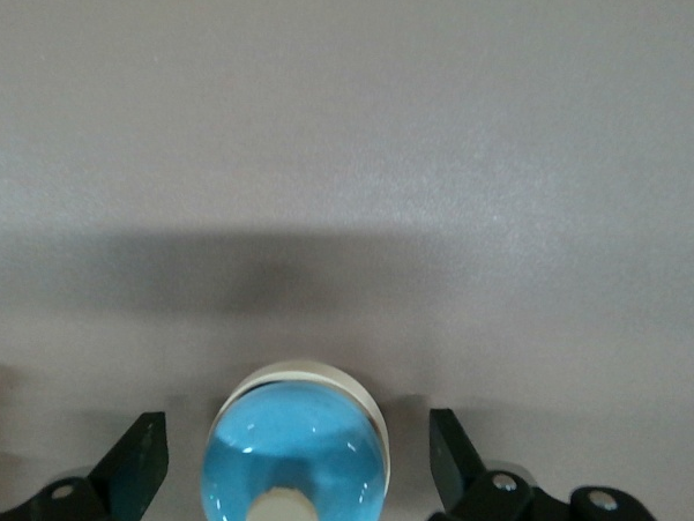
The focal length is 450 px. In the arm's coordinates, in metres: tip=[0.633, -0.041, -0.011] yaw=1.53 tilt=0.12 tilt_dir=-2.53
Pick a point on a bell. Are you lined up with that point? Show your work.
Bell: pixel (296, 462)
Spot straight below the gripper: (297, 418)
Gap right in the image ≈ 0.004 m
Gap up in the image ≈ 0.001 m
Image right, in the arm's axes = (cos(yaw), sin(yaw)) = (cos(1.53), sin(1.53)) = (0.041, 0.999)
Image up, in the arm's axes = (-sin(yaw), cos(yaw)) = (-0.999, 0.041)
Move = gap right × image right + gap up × image up = 0.004 × (0.041, 0.999) + 0.001 × (-0.999, 0.041) = (-0.001, 0.004) m
New position = tip + move = (0.633, -0.041) + (-0.001, 0.004) = (0.632, -0.037) m
Distance to move = √((-0.001)² + 0.004²) = 0.004 m
Lined up (within 0.02 m)? 0.004 < 0.02, so yes
